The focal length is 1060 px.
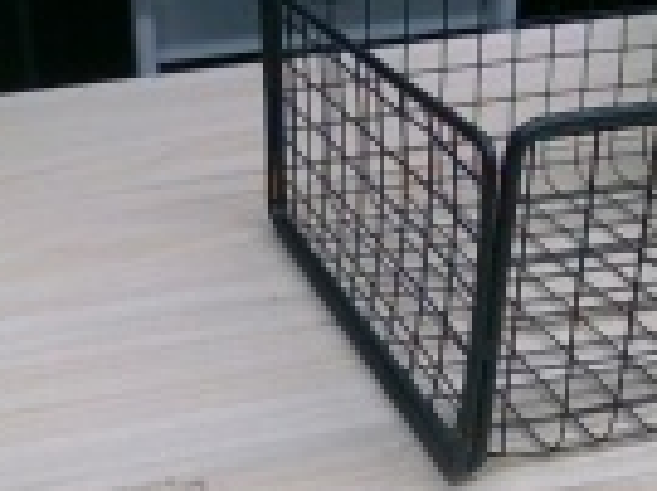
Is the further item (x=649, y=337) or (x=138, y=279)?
(x=138, y=279)

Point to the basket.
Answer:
(406,240)

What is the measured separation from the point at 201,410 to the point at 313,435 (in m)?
0.03

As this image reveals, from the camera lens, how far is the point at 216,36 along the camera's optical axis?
5.321 ft

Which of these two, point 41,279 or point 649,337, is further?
point 41,279

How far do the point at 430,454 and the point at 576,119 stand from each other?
0.09 m

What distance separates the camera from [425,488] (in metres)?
0.23

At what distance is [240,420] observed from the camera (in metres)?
0.25

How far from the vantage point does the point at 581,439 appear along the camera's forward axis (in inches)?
9.66

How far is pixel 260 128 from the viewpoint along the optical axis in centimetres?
44.2

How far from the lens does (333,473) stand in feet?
0.77

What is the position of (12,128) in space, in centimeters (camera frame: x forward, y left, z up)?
(44.8, 13.7, 5.0)

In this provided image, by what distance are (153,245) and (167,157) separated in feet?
0.26

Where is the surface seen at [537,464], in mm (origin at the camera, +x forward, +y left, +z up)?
(237, -46, -49)

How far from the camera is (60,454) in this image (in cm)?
24.0

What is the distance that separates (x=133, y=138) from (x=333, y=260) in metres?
0.14

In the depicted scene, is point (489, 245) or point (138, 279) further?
point (138, 279)

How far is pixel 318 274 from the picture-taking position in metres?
0.31
